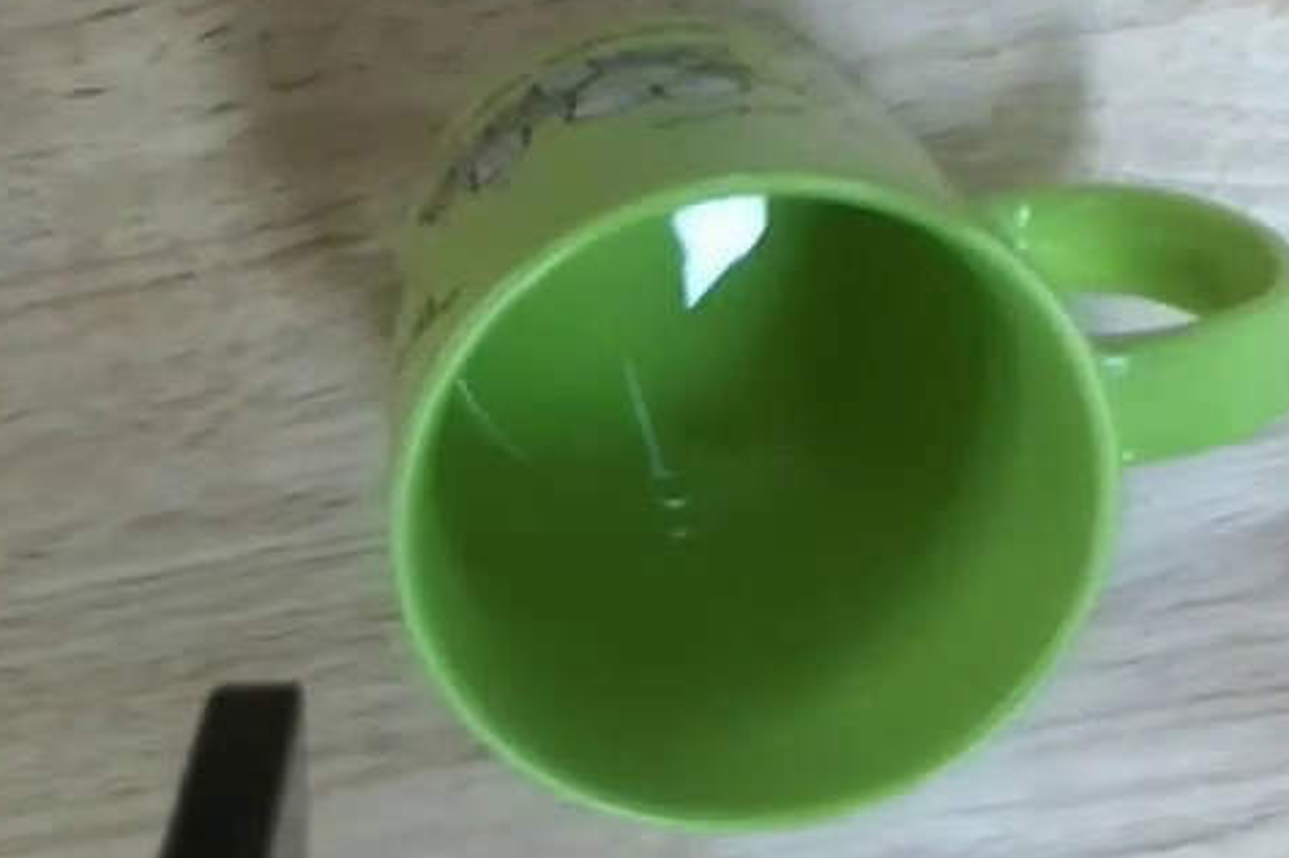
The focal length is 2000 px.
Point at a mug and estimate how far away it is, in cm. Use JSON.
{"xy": [776, 424], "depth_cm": 32.3}
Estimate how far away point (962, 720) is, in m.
0.249
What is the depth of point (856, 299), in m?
0.308
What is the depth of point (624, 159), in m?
0.229
